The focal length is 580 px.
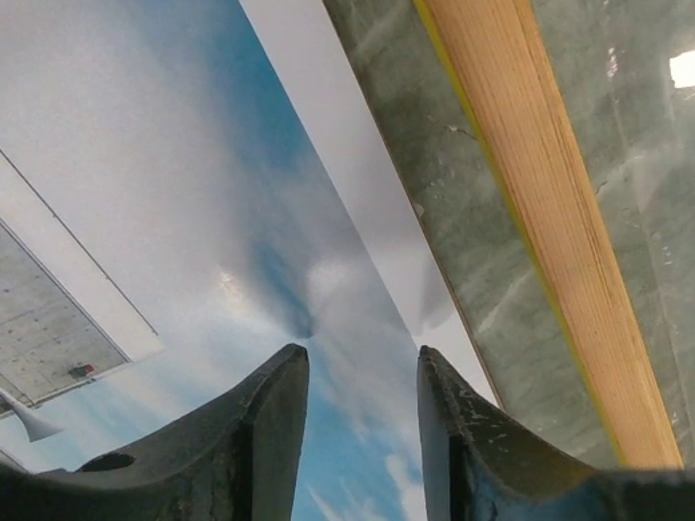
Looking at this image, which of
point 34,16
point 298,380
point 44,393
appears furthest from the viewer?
point 44,393

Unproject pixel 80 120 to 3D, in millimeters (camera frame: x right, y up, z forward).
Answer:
(-56, 29, 126)

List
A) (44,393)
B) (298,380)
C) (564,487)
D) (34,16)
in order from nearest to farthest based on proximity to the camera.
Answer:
1. (564,487)
2. (34,16)
3. (298,380)
4. (44,393)

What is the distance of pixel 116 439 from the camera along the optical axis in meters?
0.17

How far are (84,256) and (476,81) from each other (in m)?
0.10

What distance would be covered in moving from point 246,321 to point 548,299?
0.08 m

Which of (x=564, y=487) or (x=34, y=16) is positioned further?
(x=34, y=16)

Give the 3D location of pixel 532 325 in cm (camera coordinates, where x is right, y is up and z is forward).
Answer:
(5.5, -1.9, 16.5)

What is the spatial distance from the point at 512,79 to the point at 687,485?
109 mm

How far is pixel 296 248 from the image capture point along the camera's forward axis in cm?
14.4

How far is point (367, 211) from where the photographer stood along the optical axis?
140 millimetres

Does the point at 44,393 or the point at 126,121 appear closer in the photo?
the point at 126,121

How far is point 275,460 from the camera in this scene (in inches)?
4.24

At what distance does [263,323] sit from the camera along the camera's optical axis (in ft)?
0.51

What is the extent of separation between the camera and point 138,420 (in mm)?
172

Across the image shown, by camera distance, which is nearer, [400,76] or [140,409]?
[400,76]

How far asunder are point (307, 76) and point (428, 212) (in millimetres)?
45

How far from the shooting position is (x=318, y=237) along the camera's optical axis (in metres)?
0.14

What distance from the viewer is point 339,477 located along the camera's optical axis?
19.1cm

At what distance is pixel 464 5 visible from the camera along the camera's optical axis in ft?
0.39

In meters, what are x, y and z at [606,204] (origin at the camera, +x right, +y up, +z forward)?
(0.067, 0.015, 0.146)

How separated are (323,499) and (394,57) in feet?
0.48

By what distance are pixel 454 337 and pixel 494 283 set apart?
0.02m
